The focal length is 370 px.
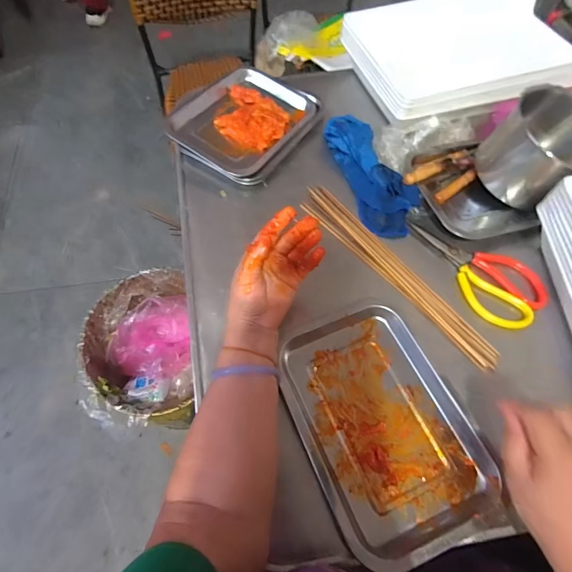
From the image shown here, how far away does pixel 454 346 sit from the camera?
49.5 cm

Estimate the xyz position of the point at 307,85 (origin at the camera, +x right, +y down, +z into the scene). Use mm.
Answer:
(47, -454, 806)

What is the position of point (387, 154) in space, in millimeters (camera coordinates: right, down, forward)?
(162, -214, 596)

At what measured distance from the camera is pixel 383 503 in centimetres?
40.9

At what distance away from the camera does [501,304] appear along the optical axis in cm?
52.3

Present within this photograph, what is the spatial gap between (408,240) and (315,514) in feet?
1.30

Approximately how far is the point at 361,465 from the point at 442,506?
87 mm

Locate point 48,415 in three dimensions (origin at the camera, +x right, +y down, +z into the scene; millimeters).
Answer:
(-634, 343, 946)

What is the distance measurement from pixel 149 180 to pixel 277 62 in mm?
608

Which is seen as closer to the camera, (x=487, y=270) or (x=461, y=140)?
(x=487, y=270)

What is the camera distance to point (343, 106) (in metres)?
0.80

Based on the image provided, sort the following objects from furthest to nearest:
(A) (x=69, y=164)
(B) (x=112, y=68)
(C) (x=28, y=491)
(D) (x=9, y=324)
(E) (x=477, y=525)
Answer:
(B) (x=112, y=68)
(A) (x=69, y=164)
(D) (x=9, y=324)
(C) (x=28, y=491)
(E) (x=477, y=525)

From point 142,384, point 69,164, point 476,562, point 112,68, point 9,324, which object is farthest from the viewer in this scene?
point 112,68

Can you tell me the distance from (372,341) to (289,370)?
115 millimetres

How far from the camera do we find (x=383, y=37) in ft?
2.34

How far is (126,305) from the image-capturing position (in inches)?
30.85

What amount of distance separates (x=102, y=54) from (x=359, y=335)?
220.3cm

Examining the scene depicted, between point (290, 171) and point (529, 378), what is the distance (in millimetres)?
450

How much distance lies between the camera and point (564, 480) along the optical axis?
1.049ft

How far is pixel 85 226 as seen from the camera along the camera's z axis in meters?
1.22

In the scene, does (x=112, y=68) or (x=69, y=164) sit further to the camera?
(x=112, y=68)

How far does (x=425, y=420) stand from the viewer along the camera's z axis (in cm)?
45.1
